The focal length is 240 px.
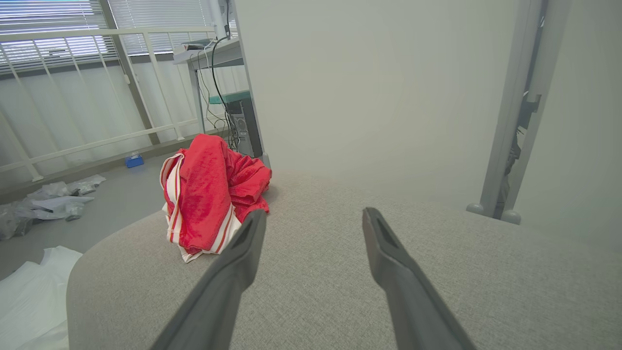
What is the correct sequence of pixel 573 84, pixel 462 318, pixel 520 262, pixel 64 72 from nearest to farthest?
pixel 462 318 < pixel 520 262 < pixel 573 84 < pixel 64 72

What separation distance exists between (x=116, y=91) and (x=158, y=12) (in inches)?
22.90

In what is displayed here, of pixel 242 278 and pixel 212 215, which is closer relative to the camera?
pixel 242 278

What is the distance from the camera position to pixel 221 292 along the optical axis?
0.07m

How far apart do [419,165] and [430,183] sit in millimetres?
60

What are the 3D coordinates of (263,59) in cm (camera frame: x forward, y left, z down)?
(93.7, 18.1, -45.3)

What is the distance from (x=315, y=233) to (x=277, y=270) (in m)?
0.08

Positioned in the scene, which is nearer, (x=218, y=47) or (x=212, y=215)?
(x=212, y=215)

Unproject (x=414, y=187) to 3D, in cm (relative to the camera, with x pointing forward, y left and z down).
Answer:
(69.0, -30.2, 3.6)

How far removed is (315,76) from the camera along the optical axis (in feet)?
2.60

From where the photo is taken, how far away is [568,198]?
45.4 centimetres

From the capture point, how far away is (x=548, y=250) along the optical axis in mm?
271

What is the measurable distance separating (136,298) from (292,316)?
19.1cm

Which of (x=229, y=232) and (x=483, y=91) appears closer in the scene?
(x=229, y=232)

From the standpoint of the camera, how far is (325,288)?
0.795 feet

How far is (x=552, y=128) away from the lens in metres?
0.44

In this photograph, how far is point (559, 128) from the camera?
1.416ft

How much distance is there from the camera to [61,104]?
1364 millimetres

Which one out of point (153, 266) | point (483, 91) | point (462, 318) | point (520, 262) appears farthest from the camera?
point (483, 91)

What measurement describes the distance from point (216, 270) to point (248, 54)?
1.08 m

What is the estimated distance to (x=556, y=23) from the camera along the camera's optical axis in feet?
1.26

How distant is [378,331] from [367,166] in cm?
62.1

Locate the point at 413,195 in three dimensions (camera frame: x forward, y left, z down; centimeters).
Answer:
(69.9, -30.4, 6.1)
